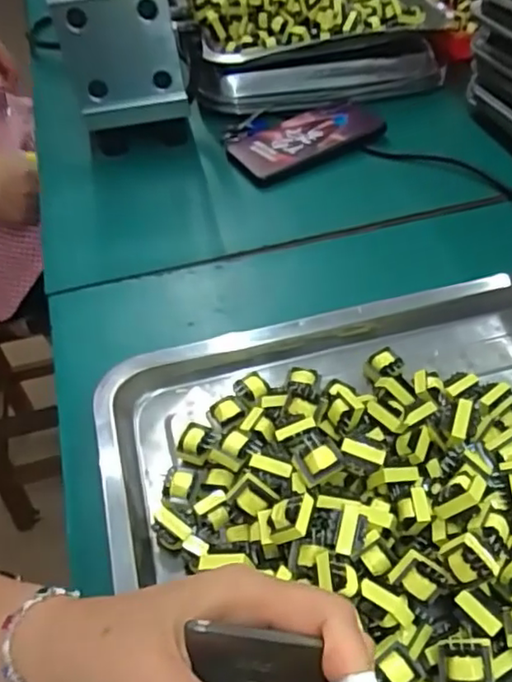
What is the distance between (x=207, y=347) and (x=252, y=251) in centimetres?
14.0

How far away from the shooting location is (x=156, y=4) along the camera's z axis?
598 millimetres

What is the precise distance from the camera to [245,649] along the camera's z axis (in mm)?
202

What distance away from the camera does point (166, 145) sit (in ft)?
2.318

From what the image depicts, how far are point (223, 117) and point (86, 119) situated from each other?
0.141 metres

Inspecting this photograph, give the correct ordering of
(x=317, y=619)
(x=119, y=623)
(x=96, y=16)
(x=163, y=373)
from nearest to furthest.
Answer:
(x=317, y=619) < (x=119, y=623) < (x=163, y=373) < (x=96, y=16)

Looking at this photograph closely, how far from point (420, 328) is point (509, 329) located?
0.219ft

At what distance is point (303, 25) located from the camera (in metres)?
0.718

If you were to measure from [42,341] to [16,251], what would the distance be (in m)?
0.545

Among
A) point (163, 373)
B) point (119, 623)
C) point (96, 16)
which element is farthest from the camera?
point (96, 16)

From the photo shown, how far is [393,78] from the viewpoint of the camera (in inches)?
28.78

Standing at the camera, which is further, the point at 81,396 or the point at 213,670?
the point at 81,396

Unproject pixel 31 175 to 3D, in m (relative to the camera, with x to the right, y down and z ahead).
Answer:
(-0.260, -0.190, 0.800)

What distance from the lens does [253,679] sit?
0.212 meters

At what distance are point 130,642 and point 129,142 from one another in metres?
0.588

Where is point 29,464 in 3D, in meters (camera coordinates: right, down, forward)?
(-0.443, 0.257, 1.274)

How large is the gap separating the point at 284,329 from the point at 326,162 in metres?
0.262

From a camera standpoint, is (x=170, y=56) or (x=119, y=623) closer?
(x=119, y=623)

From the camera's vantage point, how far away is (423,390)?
0.401 metres

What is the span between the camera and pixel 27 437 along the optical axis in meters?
1.187

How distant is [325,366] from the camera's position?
0.452m

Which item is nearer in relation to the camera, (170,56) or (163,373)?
(163,373)

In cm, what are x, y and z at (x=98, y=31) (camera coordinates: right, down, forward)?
(-13.5, -27.2, 61.0)
